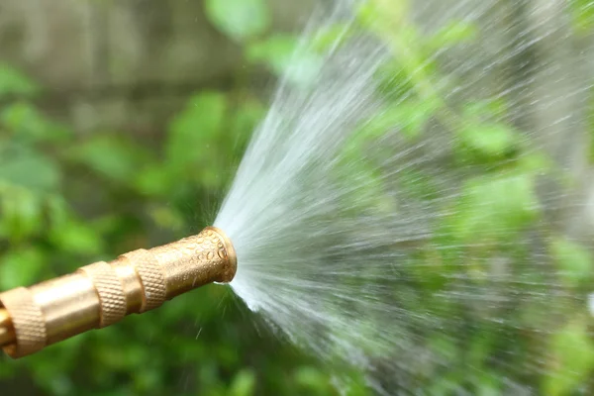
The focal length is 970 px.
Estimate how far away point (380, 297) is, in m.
0.543
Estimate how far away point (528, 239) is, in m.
0.516
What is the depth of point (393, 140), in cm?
54.3
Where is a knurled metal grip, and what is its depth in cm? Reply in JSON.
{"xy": [107, 292], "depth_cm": 42.4}
